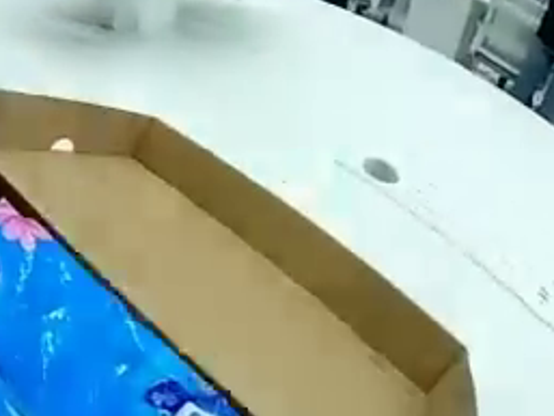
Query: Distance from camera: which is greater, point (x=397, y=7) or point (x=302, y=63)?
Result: point (x=397, y=7)
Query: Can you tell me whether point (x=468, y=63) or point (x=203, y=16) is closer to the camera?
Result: point (x=203, y=16)
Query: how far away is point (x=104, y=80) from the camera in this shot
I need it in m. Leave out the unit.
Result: 0.511
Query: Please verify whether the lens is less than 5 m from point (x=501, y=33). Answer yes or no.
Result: Yes
